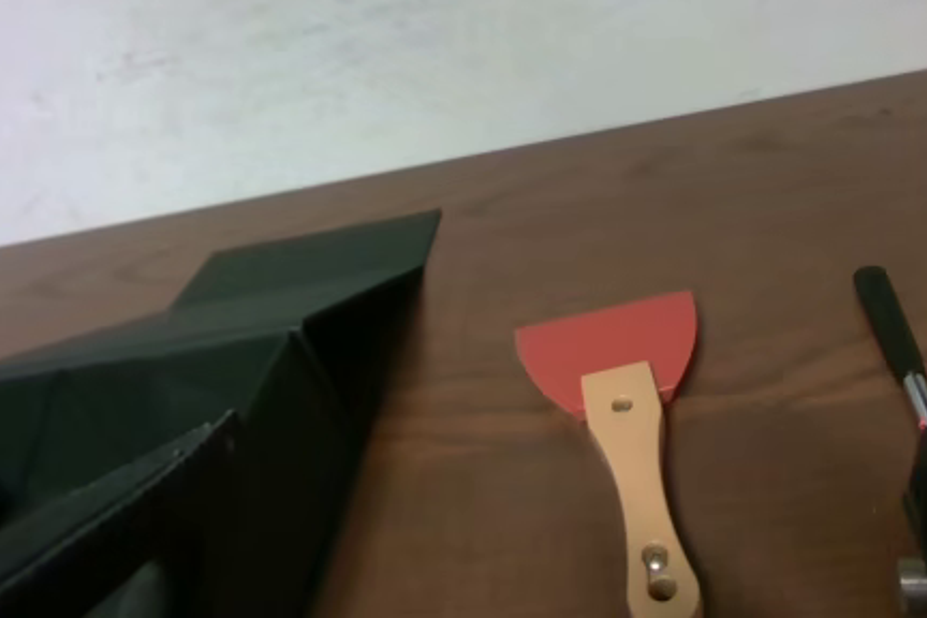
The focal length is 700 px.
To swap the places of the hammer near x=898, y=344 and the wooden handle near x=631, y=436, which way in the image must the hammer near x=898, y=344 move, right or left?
left

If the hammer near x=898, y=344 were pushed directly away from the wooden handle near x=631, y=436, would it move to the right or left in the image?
right

